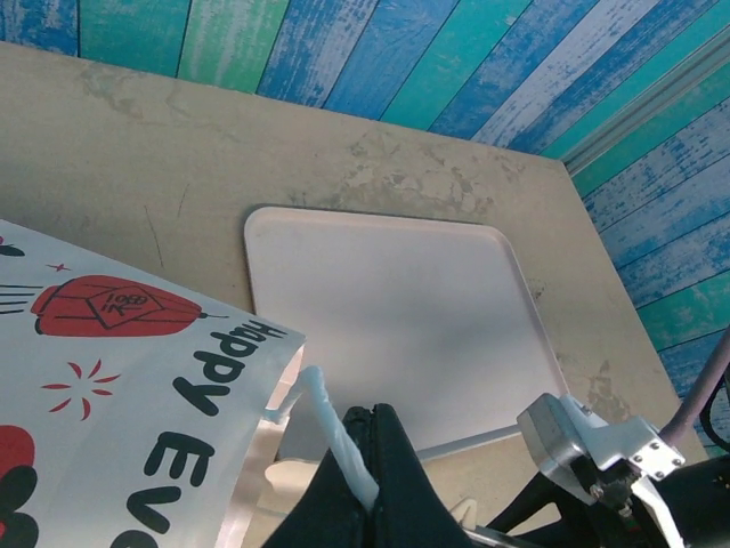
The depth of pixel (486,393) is 50.1 cm.
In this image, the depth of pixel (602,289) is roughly 72.5 cm.
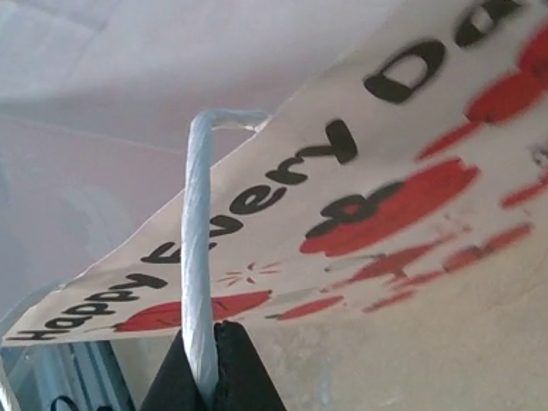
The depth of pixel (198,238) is 9.0 cm.
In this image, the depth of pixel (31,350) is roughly 71.0 cm.
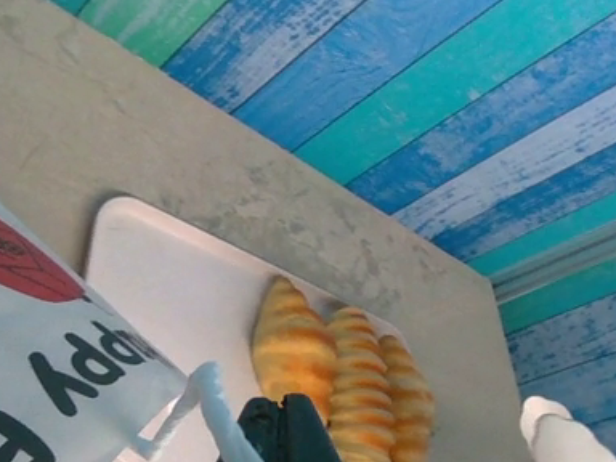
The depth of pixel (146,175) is 51.6 cm.
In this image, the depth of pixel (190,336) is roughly 47.5 cm.
